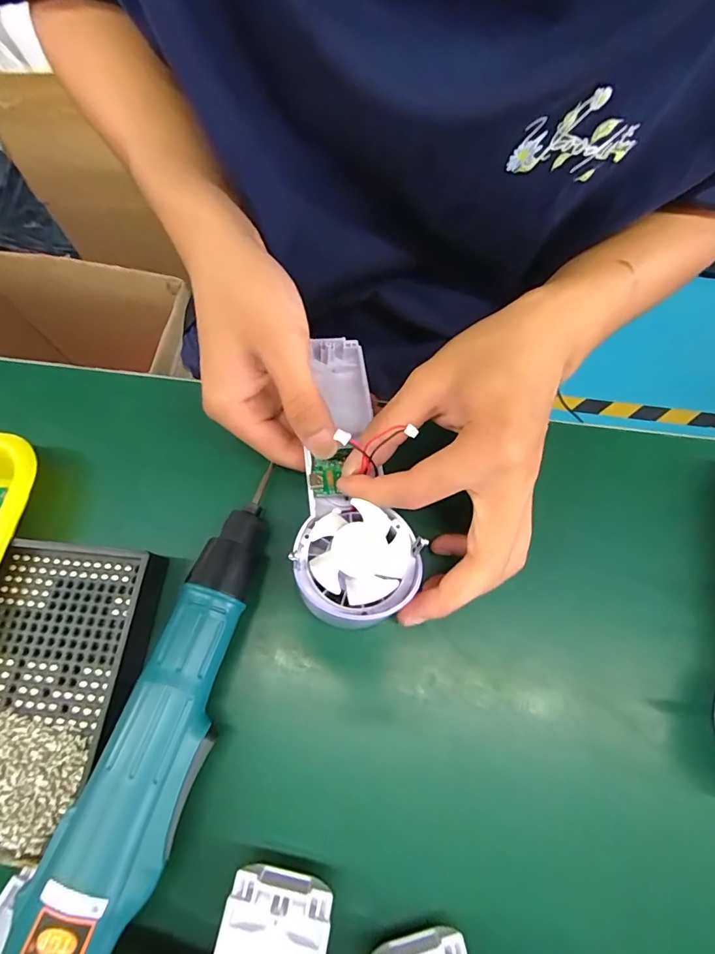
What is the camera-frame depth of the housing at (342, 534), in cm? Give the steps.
Opposite edges: (358, 343), (331, 625)
Real size across the line of sight ≈ 16.0 cm
Size in the image = √((358 - 331)² + (625 - 343)²) = 283 px
Focal length ≈ 440 px
Depth = focal length × real size / size in the image = 440 × 16.0 / 283 = 24.9 cm
